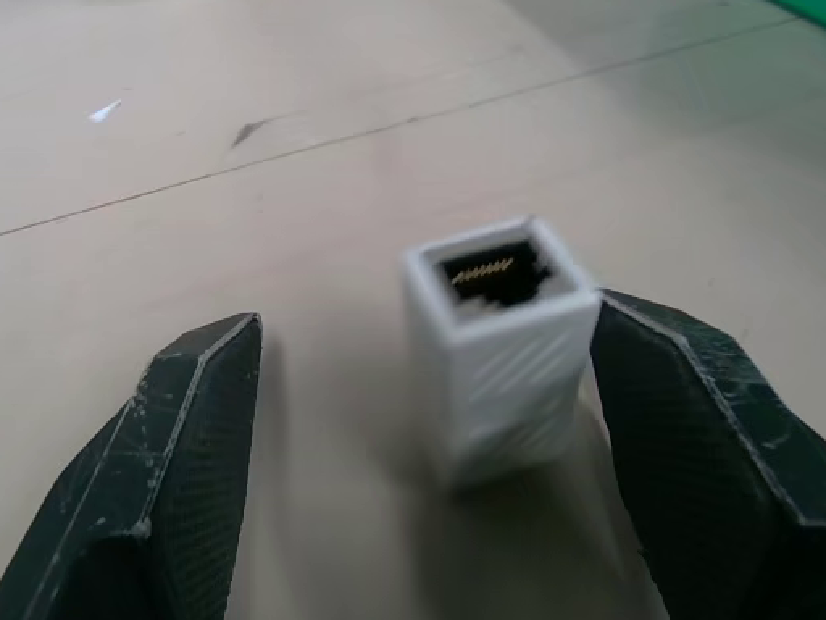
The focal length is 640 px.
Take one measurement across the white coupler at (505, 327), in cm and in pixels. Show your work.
Real size: about 3.5 cm
Opposite edges: (491, 226), (526, 466)
Size in the image = sqrt((526 - 491)^2 + (466 - 226)^2) = 243 px
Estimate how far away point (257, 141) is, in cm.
16.3
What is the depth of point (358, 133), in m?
0.16
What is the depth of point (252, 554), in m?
0.09
